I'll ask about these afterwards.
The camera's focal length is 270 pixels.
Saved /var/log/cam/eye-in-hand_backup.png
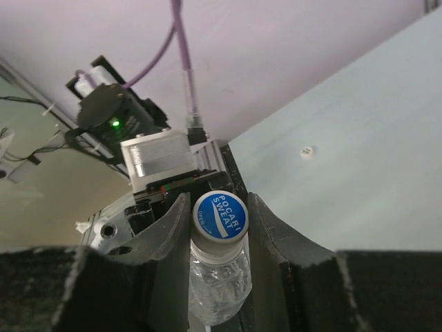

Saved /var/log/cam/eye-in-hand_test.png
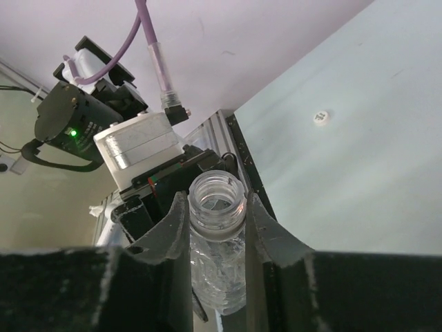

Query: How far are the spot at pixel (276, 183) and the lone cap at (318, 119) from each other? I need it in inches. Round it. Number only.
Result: 6
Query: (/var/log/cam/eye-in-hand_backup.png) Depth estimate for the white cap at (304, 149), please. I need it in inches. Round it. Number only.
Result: 25
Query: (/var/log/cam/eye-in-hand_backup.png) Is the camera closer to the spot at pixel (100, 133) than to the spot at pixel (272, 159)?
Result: yes
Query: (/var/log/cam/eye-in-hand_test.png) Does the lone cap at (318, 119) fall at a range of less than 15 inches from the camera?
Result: no
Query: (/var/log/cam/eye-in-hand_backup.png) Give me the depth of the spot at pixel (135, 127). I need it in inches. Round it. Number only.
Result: 10
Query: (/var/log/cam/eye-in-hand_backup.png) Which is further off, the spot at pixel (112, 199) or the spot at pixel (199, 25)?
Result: spot at pixel (112, 199)
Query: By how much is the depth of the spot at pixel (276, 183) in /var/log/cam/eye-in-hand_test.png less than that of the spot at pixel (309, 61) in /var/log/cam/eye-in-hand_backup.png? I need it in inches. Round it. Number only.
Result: 11
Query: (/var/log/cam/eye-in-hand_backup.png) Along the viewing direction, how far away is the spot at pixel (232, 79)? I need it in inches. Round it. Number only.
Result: 31
